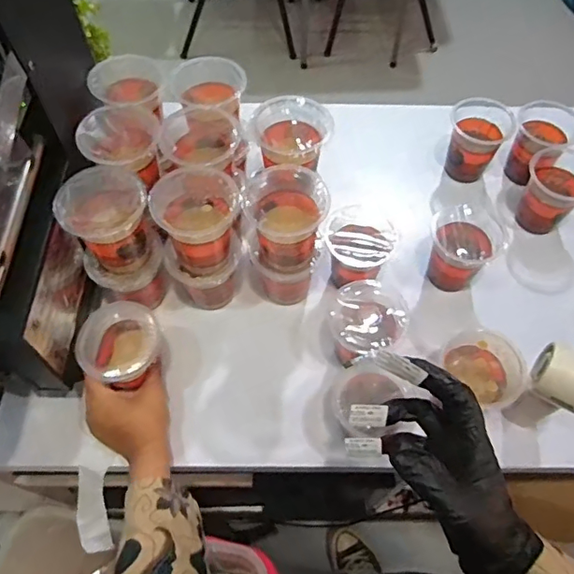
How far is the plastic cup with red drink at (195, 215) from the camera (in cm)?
58.4
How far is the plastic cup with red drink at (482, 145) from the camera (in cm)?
77.7
